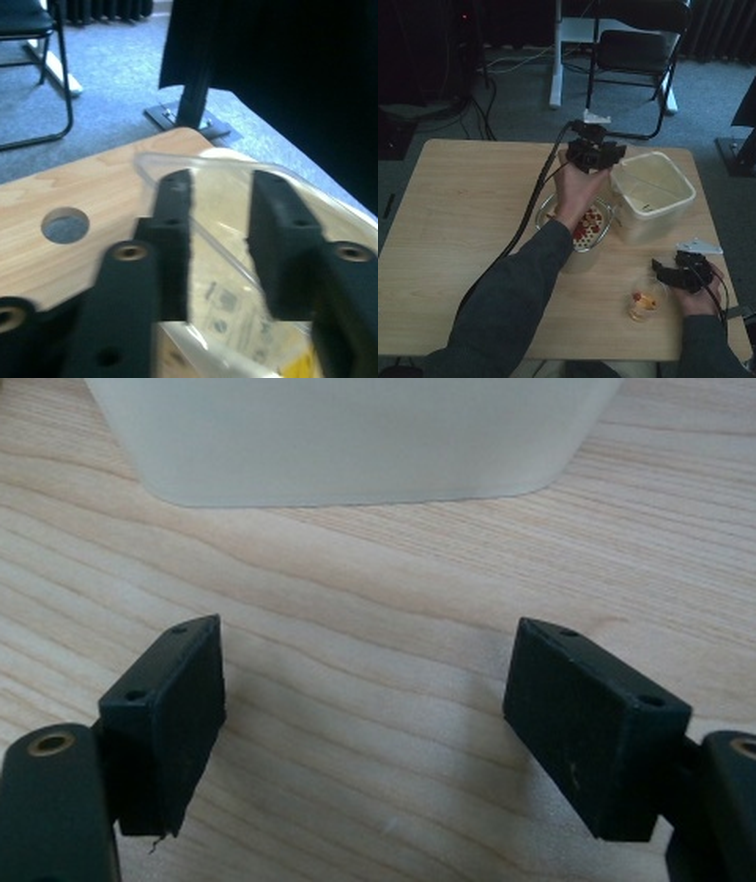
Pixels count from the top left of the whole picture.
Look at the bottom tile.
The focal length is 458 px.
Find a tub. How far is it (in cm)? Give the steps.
Position in the image: (347, 442)
Edges: (120, 443), (580, 443)
Apparent size = 580 − 120 = 460 px
Actual size ≈ 10.9 cm
Depth = focal length × actual size ÷ apparent size = 458 × 10.9 ÷ 460 = 10.9 cm
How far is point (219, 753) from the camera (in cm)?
10.2
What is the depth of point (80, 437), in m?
0.155
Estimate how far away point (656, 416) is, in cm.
15.8
